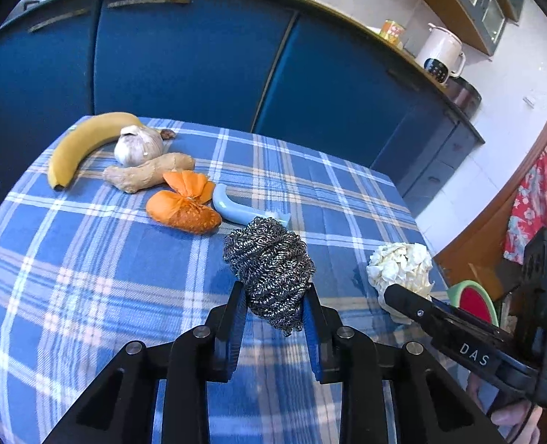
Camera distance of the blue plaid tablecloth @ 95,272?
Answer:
Around 12.6 cm
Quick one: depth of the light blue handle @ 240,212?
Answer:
Around 19.0 cm
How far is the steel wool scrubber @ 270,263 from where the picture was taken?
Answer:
Around 10.8 cm
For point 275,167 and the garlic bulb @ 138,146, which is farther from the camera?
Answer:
Point 275,167
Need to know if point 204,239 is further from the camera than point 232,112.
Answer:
Nope
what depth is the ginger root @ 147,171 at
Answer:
Around 18.2 cm
